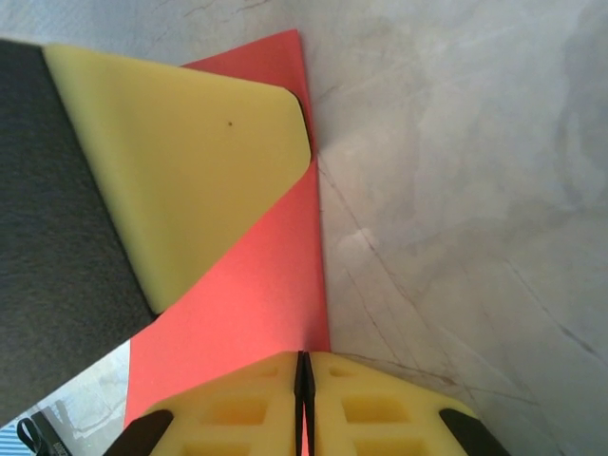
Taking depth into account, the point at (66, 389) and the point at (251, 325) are 300 millimetres apart.
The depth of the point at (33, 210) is 40 millimetres.
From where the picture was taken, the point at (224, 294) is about 107 millimetres away.
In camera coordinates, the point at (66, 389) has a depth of 313 millimetres.
